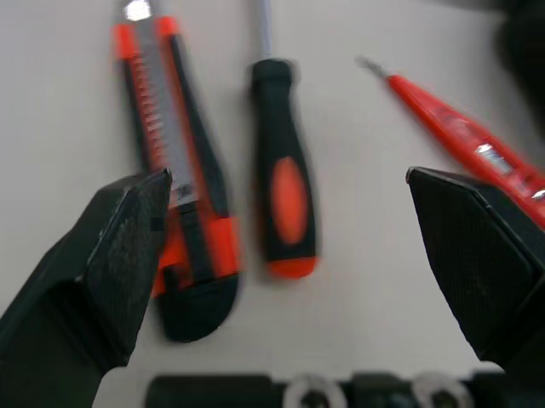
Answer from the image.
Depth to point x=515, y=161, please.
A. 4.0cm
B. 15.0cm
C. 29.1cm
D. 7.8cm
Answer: B. 15.0cm
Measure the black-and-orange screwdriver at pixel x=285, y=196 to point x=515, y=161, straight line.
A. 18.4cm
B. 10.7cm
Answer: B. 10.7cm
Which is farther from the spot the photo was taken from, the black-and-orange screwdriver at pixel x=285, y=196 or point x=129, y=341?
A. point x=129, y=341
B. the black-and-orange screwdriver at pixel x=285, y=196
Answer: B. the black-and-orange screwdriver at pixel x=285, y=196
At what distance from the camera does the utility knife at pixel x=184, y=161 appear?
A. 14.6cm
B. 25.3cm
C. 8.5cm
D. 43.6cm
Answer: A. 14.6cm
